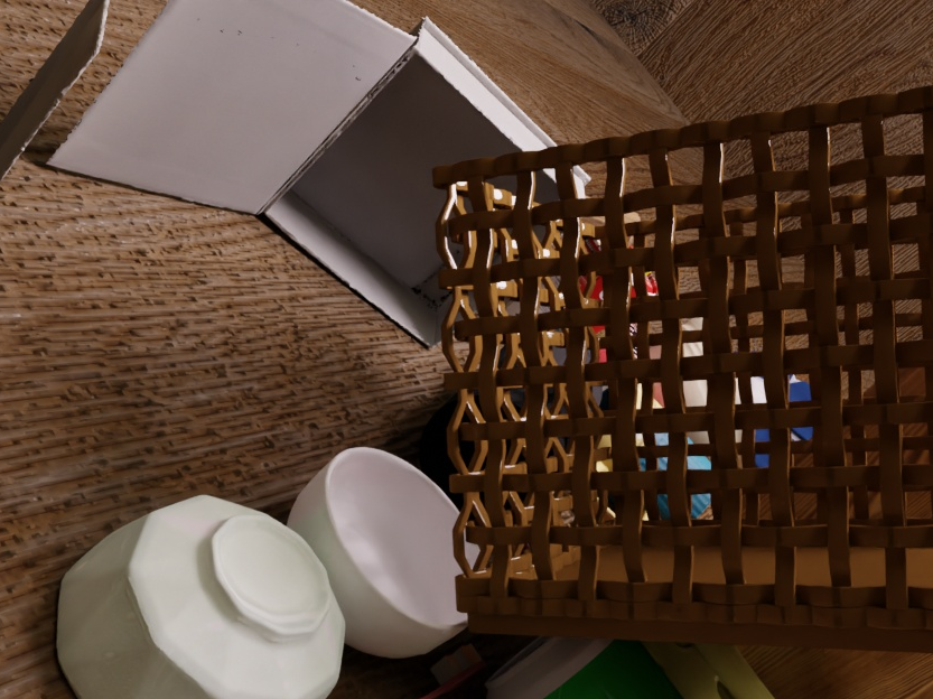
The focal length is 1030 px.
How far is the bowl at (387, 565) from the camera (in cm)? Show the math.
Edge pixels: (379, 449), (379, 657)
True size ≈ 10.3 cm
Size in pixels = 657 − 449 = 208 px
Distance from the camera = focal length × true size / size in pixels = 1030 × 10.3 / 208 = 51.0 cm
